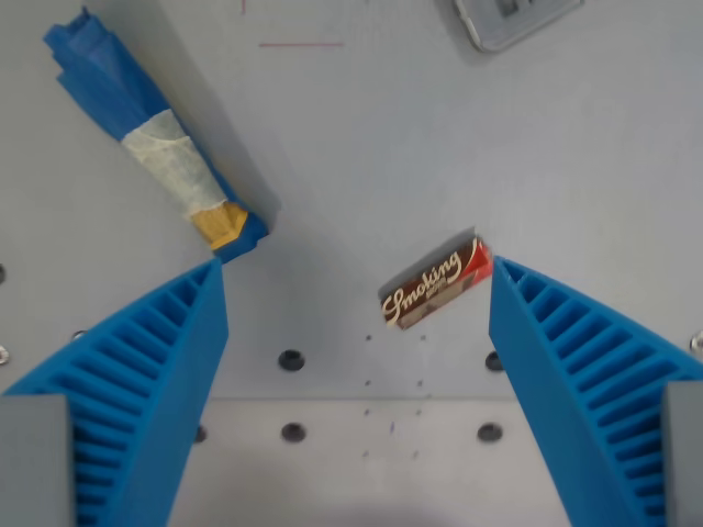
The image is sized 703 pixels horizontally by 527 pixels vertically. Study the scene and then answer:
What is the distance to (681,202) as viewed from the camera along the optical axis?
405 millimetres

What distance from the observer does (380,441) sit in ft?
1.575

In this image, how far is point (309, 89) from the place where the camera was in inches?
14.69

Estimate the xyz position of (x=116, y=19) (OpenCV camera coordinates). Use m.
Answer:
(-0.126, -0.134, 0.356)

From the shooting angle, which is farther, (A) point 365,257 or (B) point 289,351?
(B) point 289,351

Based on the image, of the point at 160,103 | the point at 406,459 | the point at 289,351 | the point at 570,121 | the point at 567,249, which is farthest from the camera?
the point at 406,459

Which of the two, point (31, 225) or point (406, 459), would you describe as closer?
point (31, 225)

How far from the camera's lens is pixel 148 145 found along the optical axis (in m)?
0.353

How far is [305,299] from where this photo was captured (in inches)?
16.96

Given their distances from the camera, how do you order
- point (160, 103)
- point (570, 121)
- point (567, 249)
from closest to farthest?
point (160, 103) < point (570, 121) < point (567, 249)

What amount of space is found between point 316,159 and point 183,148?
76mm

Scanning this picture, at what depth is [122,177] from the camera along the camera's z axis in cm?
39.4

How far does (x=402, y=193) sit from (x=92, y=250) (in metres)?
0.195

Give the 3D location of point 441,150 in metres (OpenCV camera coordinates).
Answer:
(0.050, -0.070, 0.390)

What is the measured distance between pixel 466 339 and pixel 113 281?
232 millimetres

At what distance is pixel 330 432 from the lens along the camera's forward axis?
476 millimetres

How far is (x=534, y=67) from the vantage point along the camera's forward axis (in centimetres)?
37.0

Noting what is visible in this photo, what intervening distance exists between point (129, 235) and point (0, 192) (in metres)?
0.077

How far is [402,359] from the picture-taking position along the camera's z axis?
1.480 ft

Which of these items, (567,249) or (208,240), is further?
(567,249)

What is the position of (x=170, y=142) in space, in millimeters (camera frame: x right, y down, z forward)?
(-98, -69, 355)

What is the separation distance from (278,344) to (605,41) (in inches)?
10.58

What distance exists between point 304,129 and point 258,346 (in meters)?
0.151
